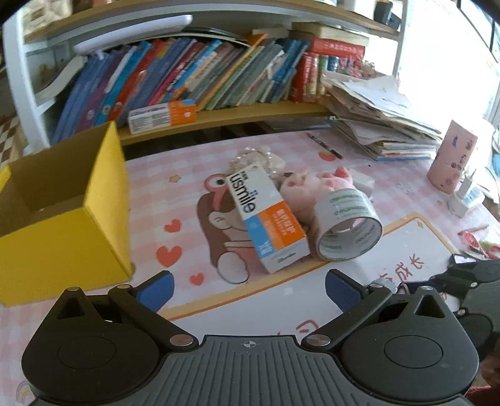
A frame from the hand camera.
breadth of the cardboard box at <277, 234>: 2.1 inches
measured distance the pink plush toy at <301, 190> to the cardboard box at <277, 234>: 2.9 inches
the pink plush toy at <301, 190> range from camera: 11.1 inches
